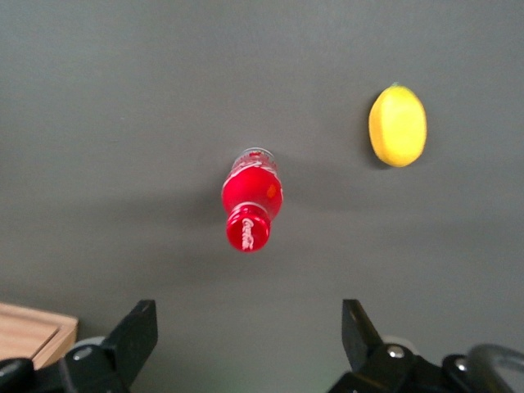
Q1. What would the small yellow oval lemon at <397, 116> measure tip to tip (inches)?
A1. Around 3.3 inches long.

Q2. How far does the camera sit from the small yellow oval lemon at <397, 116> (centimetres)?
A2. It's roughly 31.4 centimetres from the lens.

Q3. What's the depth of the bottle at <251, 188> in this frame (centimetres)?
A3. The camera is 21.8 centimetres from the bottle at <251, 188>.

